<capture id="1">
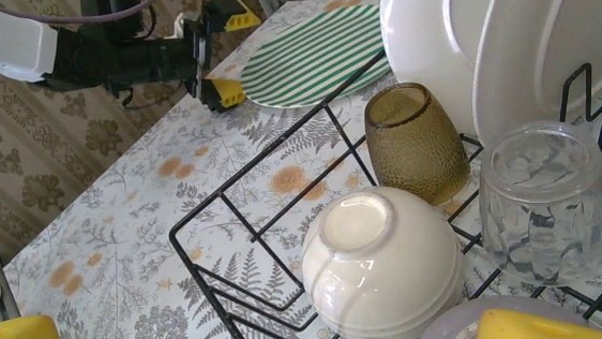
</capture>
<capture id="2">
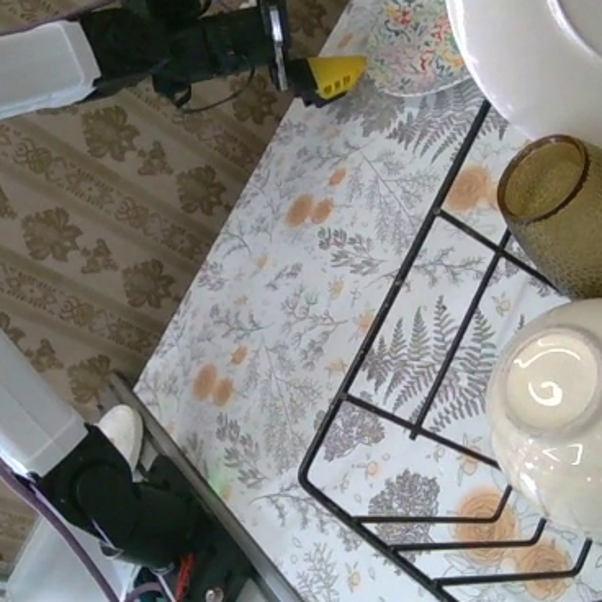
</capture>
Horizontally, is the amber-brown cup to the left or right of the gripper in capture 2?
Right

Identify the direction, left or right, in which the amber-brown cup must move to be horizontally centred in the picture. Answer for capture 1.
Left

